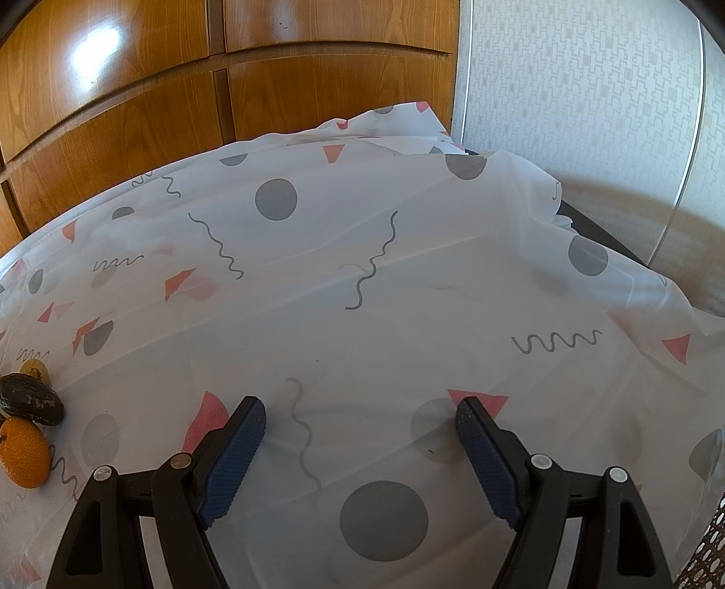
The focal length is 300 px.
In this photo, of the spot at pixel x=178, y=354 and the spot at pixel x=200, y=522, the one closer to the camera is the spot at pixel x=200, y=522.
In this photo, of the spot at pixel x=578, y=437 and the spot at pixel x=496, y=477, the one closer to the camera is the spot at pixel x=496, y=477.
In this photo, of the spot at pixel x=589, y=407 and the spot at pixel x=206, y=218, the one closer to the camera is the spot at pixel x=589, y=407.
The actual distance between the spot at pixel x=590, y=167 and the spot at pixel x=496, y=477 is close to 0.401 m.
The spot at pixel x=590, y=167 is at a depth of 0.280 m.
The spot at pixel x=200, y=522 and the spot at pixel x=589, y=407 sit about 0.159 m from each other.
